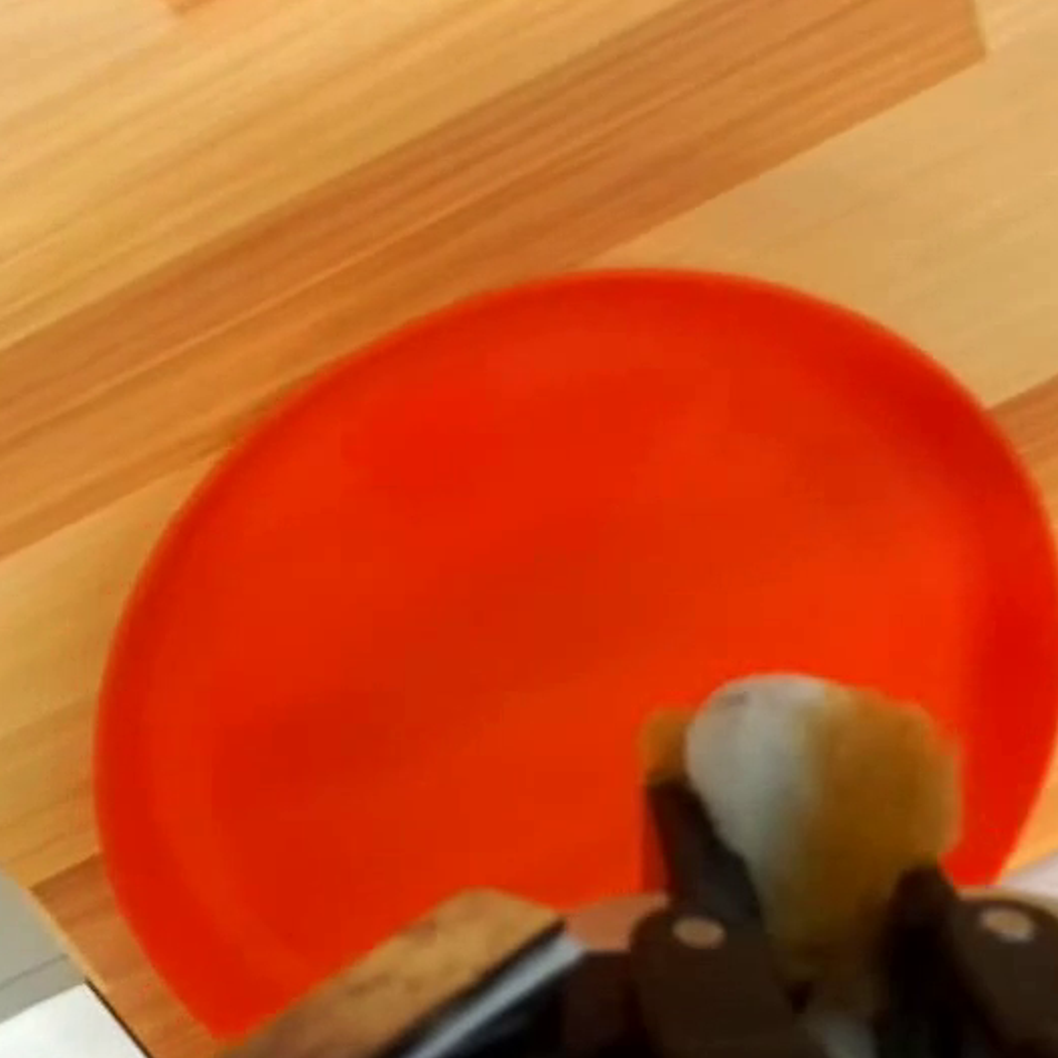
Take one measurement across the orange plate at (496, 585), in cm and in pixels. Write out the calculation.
Actual span ~ 16.9 cm
Edges: (98, 719), (1047, 519)
Span in the image = sqrt((1047 - 98)**2 + (719 - 519)**2) = 970 px
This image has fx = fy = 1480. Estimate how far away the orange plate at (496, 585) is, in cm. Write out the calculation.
Distance = focal length * actual span / span in the image = 1480 * 16.9 / 970 = 25.8 cm
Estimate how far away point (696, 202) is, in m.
0.24
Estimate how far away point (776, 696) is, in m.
0.16
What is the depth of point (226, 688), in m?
0.27
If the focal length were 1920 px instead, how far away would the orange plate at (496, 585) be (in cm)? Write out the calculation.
Distance = focal length * actual span / span in the image = 1920 * 16.9 / 970 = 33.5 cm
